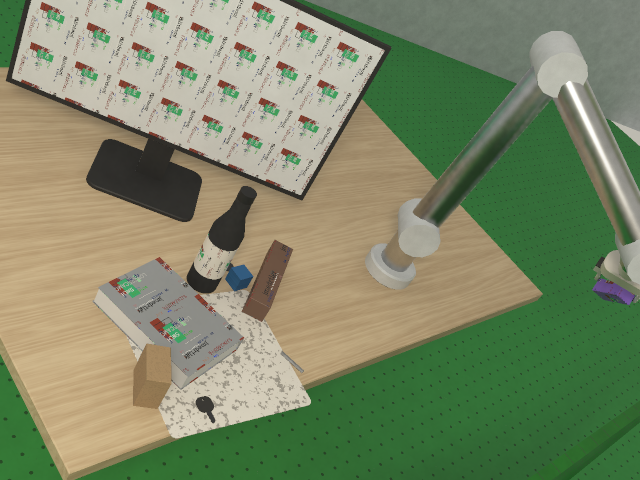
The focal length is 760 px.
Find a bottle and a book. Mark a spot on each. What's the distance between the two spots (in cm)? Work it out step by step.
Bottle: pixel (221, 244), depth ≈ 133.3 cm
Book: pixel (168, 319), depth ≈ 127.4 cm
Offset across the image ≈ 14.9 cm
Depth offset = 133.3 - 127.4 = 5.9 cm
Total distance = √(offset across the image² + depth offset²) = √(14.9² + 5.9²) = 16.0 cm
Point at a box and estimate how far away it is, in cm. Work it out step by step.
Position in the image: (152, 376)
Opposite edges: (152, 344), (152, 407)
Span in the image = 407 - 344 = 63 px
True span ≈ 9.6 cm
Distance from the camera = focal length × true span / span in the image = 760 × 9.6 / 63 = 115.8 cm
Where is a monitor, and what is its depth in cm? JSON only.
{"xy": [199, 88], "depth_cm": 142.2}
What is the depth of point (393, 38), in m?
4.562
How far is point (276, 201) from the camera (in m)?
1.720
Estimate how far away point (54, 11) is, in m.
1.334
